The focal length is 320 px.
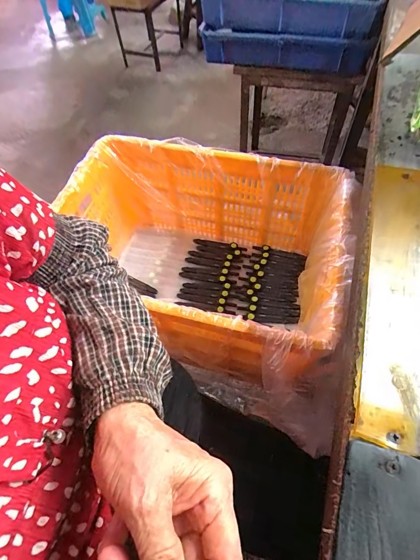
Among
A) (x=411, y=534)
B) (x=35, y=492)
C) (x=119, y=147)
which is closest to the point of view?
(x=411, y=534)

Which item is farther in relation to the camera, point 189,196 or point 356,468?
point 189,196

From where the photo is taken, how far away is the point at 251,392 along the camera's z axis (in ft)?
1.811

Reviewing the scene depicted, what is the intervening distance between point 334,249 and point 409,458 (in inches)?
12.61

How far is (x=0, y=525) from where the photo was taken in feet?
0.616

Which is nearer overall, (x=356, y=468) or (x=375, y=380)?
(x=356, y=468)

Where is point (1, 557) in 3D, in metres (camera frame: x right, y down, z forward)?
(-0.122, 0.162, 0.185)

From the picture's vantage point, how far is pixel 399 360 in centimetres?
23.9

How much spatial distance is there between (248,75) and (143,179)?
557 mm

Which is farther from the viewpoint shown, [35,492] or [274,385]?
[274,385]

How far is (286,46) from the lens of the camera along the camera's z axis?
2.842ft

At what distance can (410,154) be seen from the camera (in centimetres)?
36.9

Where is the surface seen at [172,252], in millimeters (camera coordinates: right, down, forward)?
(-95, -69, 798)

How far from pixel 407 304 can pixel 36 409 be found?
0.970 feet

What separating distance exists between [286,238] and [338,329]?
1.270 ft

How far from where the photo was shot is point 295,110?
5.317 feet

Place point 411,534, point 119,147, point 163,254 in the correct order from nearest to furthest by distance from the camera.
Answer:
point 411,534, point 119,147, point 163,254

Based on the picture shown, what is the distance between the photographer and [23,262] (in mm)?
243

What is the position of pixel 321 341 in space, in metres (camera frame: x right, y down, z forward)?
(0.141, 0.078, 0.400)

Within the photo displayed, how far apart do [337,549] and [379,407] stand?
9.1 cm

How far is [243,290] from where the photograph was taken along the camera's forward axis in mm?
718

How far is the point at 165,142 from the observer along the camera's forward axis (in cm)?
64.7

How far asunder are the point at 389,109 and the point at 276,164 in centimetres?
20.5
